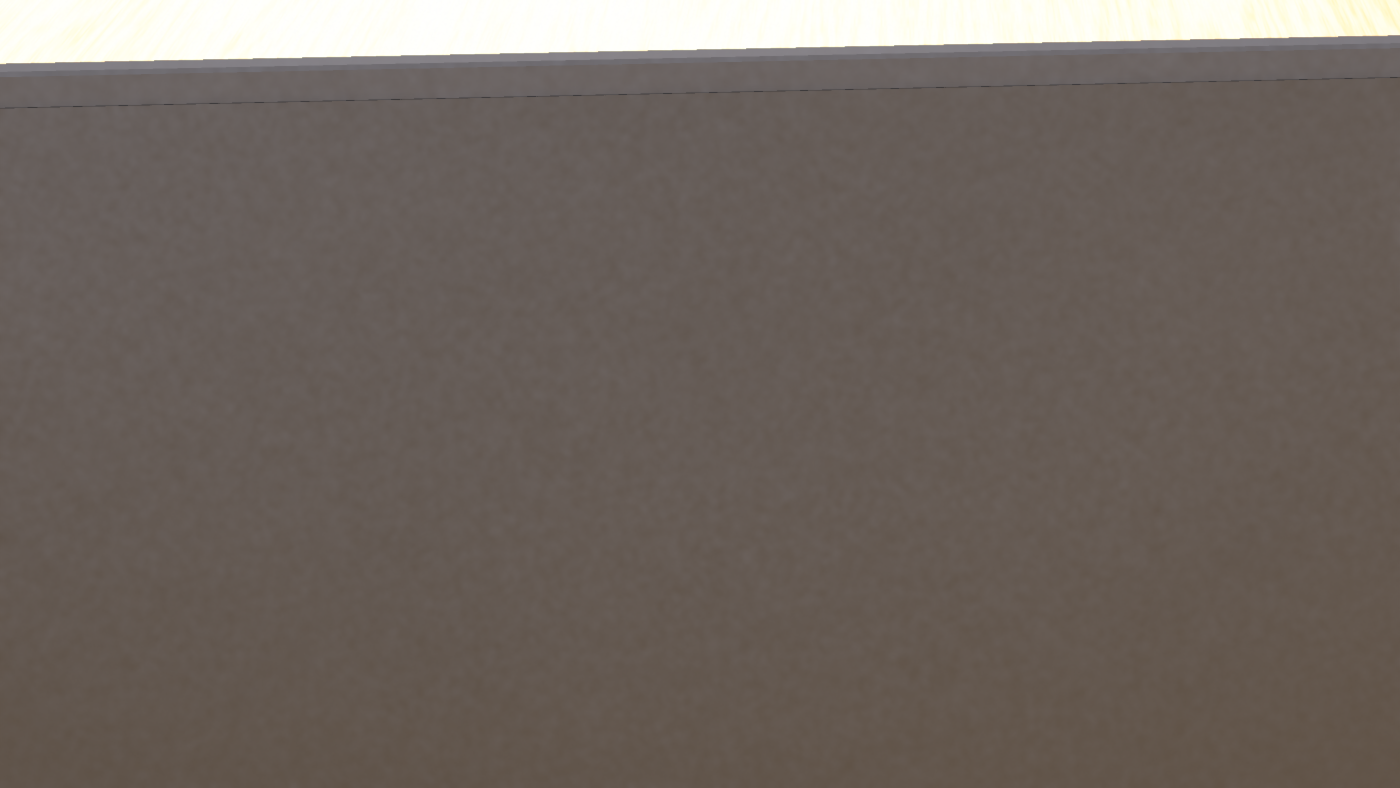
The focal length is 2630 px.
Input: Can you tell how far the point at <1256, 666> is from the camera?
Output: About 76.8 centimeters
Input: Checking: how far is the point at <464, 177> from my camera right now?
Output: About 67.0 centimeters
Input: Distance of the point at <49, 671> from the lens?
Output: About 72.4 centimeters
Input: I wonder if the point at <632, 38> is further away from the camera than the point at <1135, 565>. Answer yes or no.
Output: Yes
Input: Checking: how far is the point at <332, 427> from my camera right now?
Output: About 69.9 centimeters
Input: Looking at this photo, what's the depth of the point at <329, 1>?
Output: About 214.8 centimeters
